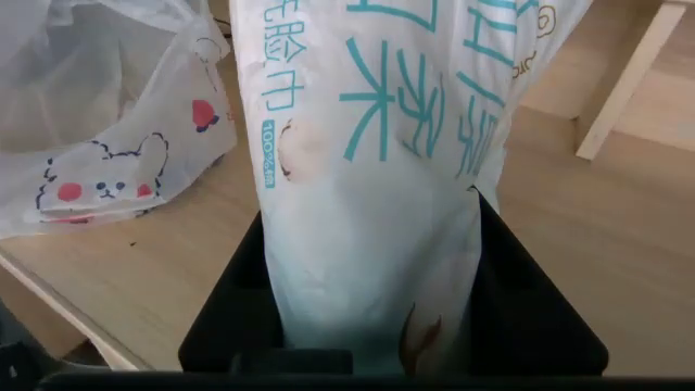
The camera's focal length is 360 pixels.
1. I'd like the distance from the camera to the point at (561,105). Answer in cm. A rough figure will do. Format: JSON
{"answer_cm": 42}
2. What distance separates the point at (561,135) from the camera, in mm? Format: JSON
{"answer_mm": 395}
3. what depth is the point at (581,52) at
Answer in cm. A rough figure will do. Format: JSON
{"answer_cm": 39}
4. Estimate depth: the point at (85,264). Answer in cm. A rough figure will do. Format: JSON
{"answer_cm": 23}
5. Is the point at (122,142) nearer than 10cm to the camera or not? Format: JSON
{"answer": false}
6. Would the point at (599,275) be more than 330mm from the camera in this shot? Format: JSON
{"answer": false}
